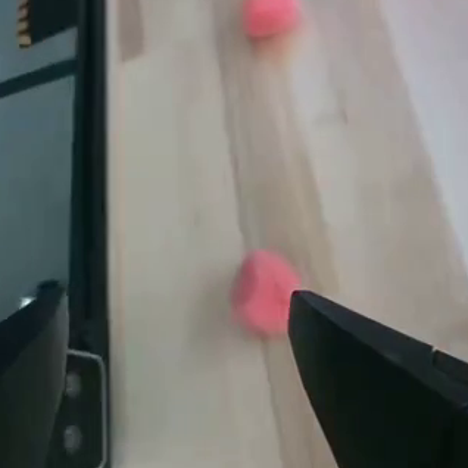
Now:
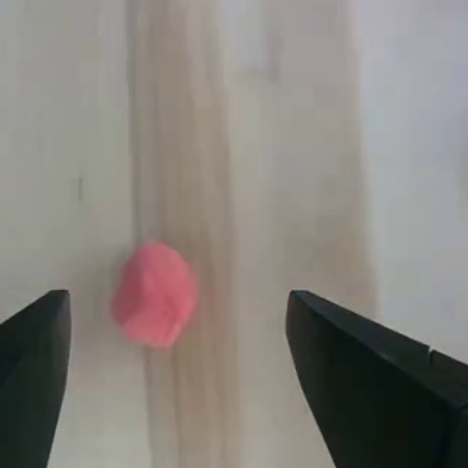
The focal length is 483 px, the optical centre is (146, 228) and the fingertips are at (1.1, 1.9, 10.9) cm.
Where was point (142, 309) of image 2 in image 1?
[254, 305]
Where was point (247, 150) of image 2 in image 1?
[330, 174]
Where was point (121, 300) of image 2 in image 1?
[237, 301]
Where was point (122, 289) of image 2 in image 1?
[237, 291]
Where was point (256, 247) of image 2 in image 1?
[350, 250]
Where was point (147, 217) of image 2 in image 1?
[253, 234]
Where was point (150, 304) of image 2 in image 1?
[262, 299]
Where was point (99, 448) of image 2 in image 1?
[223, 425]
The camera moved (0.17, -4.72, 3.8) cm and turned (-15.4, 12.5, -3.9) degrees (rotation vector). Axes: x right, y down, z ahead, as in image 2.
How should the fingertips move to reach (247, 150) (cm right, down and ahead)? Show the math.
Same point in image 1: (330, 174)
Lens distortion: small
With the camera's turn undone = (330, 174) rotated by (15.4, -12.5, 3.9) degrees = (232, 52)
Shift in y = 52 - 150 = -98 px
Pixels from centre = 52 - 228 = -176 px
Depth = (focal length × move down - pixels from centre × move ahead) / shift = (483 × (-4.72) - (-176) × 3.8) / (-98) = (-2279.76 - (-668.8)) / (-98) = -1610.96 / (-98) = 16.4 cm
Right of the camera = (x - centre x) × depth / focal length = (247 - 146) × 16.4 / 483 = 3.4 cm
Down from the camera = (y - centre y) × depth / focal length = (150 - 228) × 16.4 / 483 = -2.6 cm
From the fingertips = (right, down, depth) - fingertips = (3.4, -2.6, 16.4) - (1.1, 1.9, 10.9) = (2.3, -4.5, 5.5) cm
Would the fingertips close on that exact spot? no
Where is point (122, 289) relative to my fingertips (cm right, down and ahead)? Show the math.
Same point in image 1: (237, 291)
Lens distortion: small
With the camera's turn undone = (237, 291) rotated by (15.4, -12.5, 3.9) degrees = (130, 162)
Shift in y = 162 - 289 = -127 px
Pixels from centre = 162 - 228 = -66 px
Depth = (focal length × move down - pixels from centre × move ahead) / shift = (483 × (-4.72) - (-66) × 3.8) / (-127) = (-2279.76 - (-250.8)) / (-127) = -2028.96 / (-127) = 16.0 cm
Right of the camera = (x - centre x) × depth / focal length = (122 - 146) × 16.0 / 483 = -0.8 cm
Down from the camera = (y - centre y) × depth / focal length = (289 - 228) × 16.0 / 483 = 2.0 cm
From the fingertips = (right, down, depth) - fingertips = (-0.8, 2.0, 16.0) - (1.1, 1.9, 10.9) = (-1.9, 0.1, 5.1) cm
Would the fingertips close on that exact spot? no
